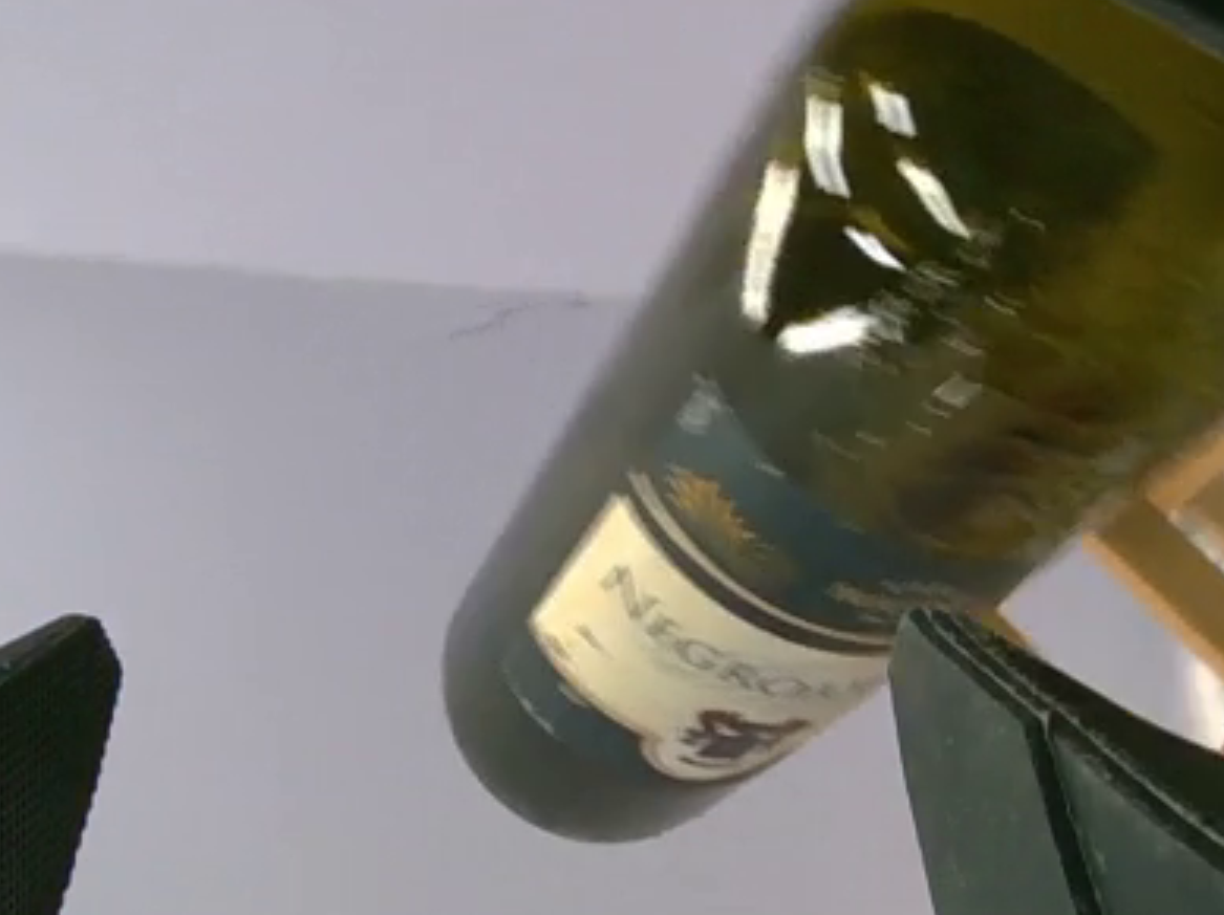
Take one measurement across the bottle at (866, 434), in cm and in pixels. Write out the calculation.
Actual size ≈ 6.8 cm
Endpoints: (653, 292), (1048, 556)
Apparent size = √((1048 − 653)² + (556 − 292)²) = 475 px
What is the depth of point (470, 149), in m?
0.743
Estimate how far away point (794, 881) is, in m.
0.689
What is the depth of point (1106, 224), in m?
0.156
